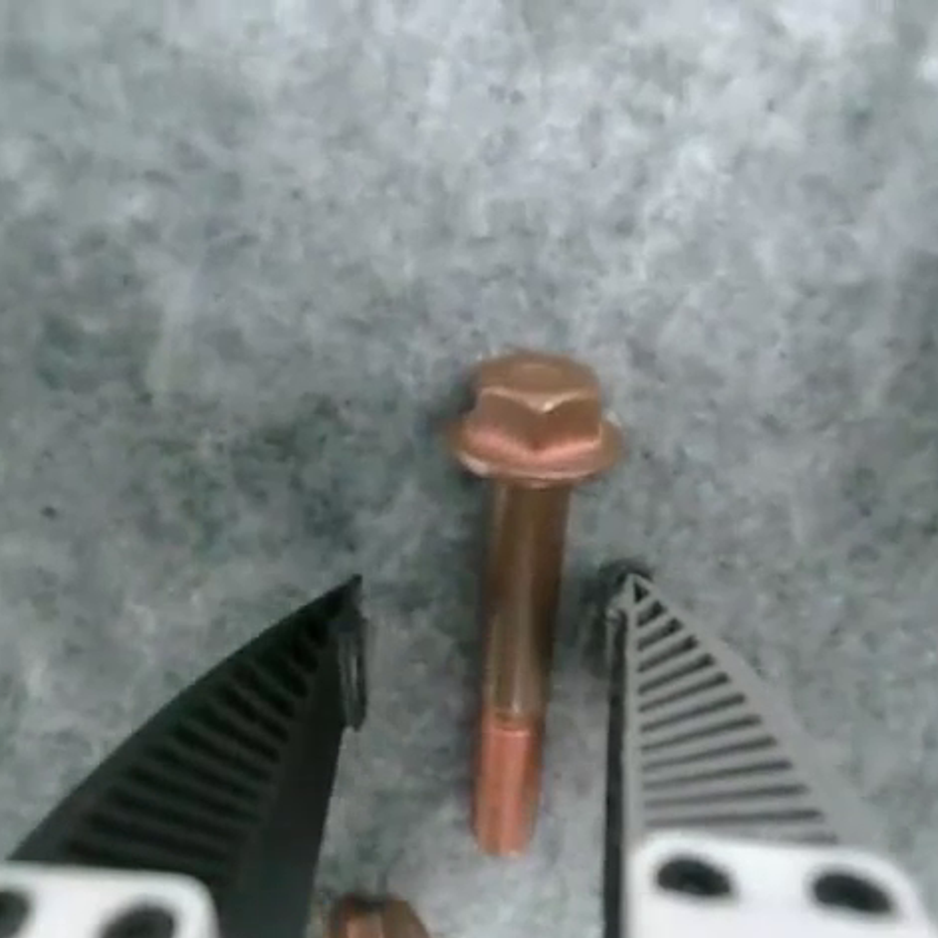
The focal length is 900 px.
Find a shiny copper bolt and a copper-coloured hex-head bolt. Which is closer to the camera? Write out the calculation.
Shiny copper bolt: pixel (534, 437), depth ≈ 9.9 cm
Copper-coloured hex-head bolt: pixel (363, 925), depth ≈ 13.5 cm
Depths: 9.9 < 13.5
Answer: shiny copper bolt
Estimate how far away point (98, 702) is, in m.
0.129
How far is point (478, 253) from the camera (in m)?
0.103
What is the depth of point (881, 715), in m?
0.125
